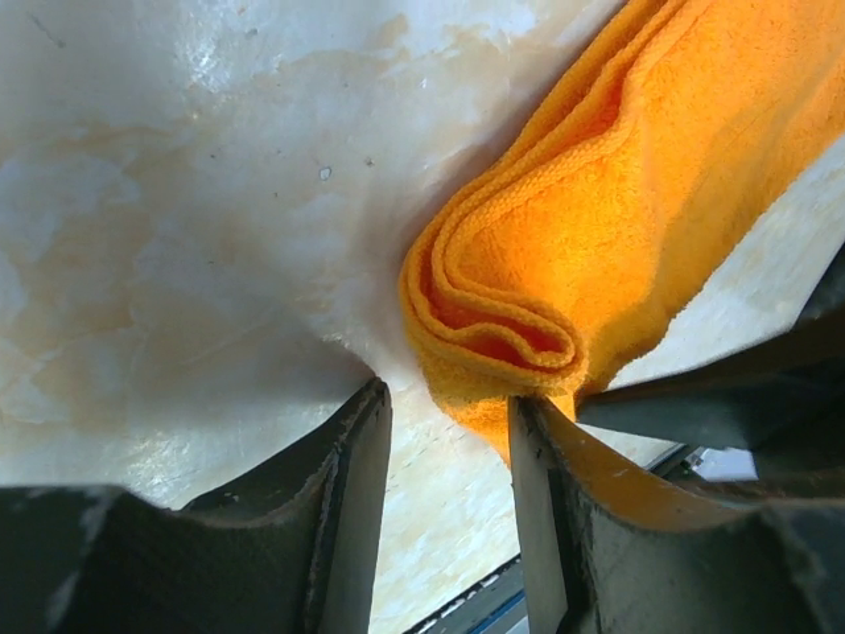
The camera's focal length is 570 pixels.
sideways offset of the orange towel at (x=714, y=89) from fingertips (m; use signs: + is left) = -0.074
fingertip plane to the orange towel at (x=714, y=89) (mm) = 66
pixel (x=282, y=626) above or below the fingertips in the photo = below
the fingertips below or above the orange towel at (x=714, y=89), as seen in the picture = below
